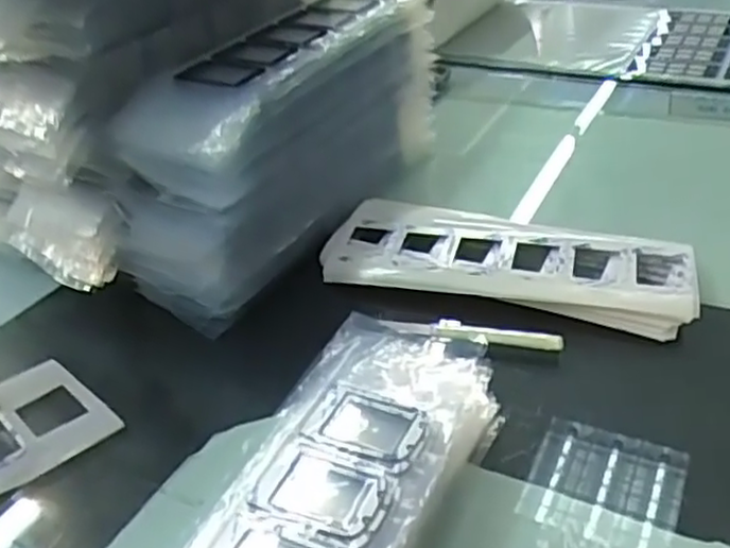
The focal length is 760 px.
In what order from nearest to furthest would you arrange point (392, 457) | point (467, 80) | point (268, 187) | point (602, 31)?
point (392, 457) < point (268, 187) < point (467, 80) < point (602, 31)

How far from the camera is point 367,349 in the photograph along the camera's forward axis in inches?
15.03

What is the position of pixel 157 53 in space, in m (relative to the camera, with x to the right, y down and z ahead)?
(-0.137, -0.145, 0.500)

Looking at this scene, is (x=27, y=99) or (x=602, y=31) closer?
(x=27, y=99)

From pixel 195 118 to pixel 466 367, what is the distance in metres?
0.219

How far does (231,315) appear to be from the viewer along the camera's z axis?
0.481 m

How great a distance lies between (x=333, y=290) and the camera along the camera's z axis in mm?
504

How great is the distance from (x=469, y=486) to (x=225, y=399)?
23.3 cm

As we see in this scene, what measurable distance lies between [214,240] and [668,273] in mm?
287

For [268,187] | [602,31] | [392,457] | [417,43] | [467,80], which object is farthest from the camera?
[602,31]

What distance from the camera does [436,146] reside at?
2.273 ft

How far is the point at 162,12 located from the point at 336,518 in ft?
1.196

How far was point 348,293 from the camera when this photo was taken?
50.2cm

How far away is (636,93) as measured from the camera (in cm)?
73.5

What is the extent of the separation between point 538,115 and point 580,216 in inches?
5.14

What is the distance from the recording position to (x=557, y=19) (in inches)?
40.77

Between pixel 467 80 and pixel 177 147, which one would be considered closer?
pixel 177 147

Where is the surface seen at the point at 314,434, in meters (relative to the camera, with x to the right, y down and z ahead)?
(-0.023, 0.072, 0.340)

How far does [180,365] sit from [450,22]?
69.9 centimetres

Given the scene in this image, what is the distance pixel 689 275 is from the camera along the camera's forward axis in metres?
0.472

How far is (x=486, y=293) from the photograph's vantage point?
0.478m

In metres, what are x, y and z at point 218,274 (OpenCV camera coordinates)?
(-0.090, 0.000, 0.466)

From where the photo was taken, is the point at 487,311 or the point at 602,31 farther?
the point at 602,31
